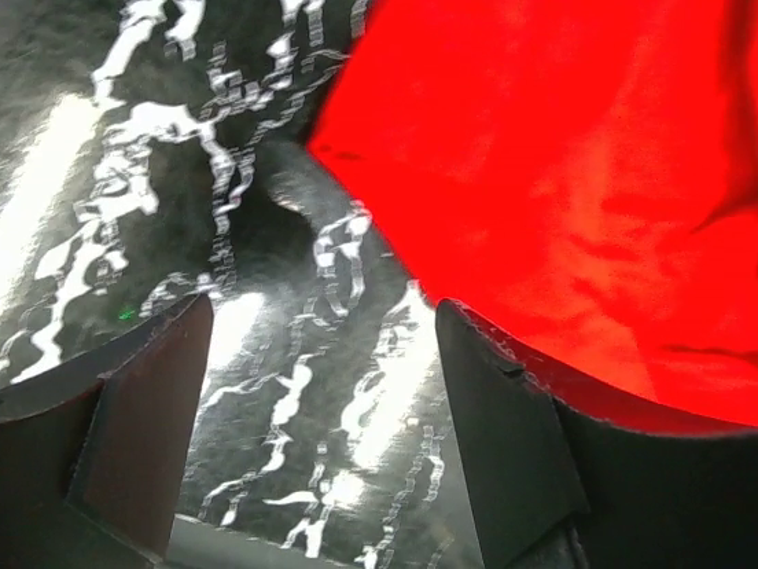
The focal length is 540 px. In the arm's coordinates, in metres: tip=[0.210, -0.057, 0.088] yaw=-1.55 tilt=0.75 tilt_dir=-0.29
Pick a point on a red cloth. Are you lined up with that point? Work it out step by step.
Red cloth: at (543, 121)
Where the gripper would land, going straight down: (272, 259)
Offset right in the picture ≈ 0.124 m
Offset up in the picture ≈ 0.060 m
Picture right, in the arm's axes = (cos(yaw), sin(yaw)) = (cos(-1.55), sin(-1.55)) = (0.021, -1.000)
Picture up, in the arm's axes = (-sin(yaw), cos(yaw)) = (1.000, 0.021)
Move = offset right * picture right + offset up * picture up = 0.124 * (0.021, -1.000) + 0.060 * (1.000, 0.021) = (0.063, -0.123) m
New position = tip + move = (0.210, -0.057) + (0.063, -0.123) = (0.273, -0.180) m
Length of the move = sqrt(0.063^2 + (-0.123)^2) = 0.138 m
Lined up (within 0.02 m)? 0.138 >= 0.02, so no
